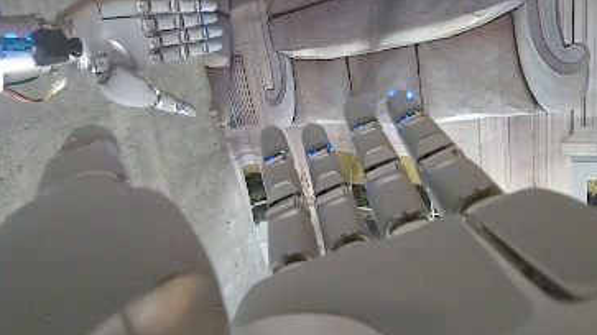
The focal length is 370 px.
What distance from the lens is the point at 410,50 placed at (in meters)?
0.703

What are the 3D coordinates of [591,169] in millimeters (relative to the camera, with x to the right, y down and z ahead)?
(486, 2, 615)

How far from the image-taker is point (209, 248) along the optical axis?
1.218 meters

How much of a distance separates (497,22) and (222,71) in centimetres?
68.6

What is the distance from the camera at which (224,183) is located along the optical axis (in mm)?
1223

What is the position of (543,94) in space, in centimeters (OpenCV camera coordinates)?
(41.2, -11.5, 61.6)

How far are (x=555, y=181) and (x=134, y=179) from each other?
3.078 ft

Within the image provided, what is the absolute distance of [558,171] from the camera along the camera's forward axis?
644 mm

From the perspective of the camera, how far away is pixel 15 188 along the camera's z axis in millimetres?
747

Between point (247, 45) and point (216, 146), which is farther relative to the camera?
point (216, 146)

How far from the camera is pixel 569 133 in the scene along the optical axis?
61.5 centimetres

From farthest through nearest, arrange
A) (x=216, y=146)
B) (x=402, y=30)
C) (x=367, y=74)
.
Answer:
(x=216, y=146) → (x=367, y=74) → (x=402, y=30)

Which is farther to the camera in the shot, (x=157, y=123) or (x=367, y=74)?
(x=157, y=123)

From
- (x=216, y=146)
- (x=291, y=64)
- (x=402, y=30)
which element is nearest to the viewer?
(x=402, y=30)

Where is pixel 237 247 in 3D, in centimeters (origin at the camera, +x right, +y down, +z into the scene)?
(-21.9, 26.0, 133.0)

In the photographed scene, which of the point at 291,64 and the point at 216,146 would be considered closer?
the point at 291,64

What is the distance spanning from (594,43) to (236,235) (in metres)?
1.086

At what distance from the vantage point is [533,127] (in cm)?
64.2

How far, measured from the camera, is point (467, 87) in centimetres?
67.1

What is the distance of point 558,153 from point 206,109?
0.878 metres

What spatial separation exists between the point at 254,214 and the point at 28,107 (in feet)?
2.127

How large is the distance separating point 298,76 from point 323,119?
0.118 m

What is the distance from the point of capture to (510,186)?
698 mm
